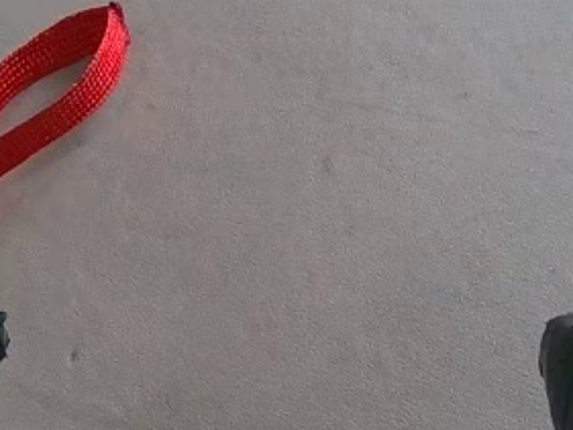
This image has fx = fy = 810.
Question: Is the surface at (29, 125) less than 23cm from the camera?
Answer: yes

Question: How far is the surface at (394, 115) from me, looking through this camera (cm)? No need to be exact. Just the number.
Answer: 16

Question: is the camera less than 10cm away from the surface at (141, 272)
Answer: no

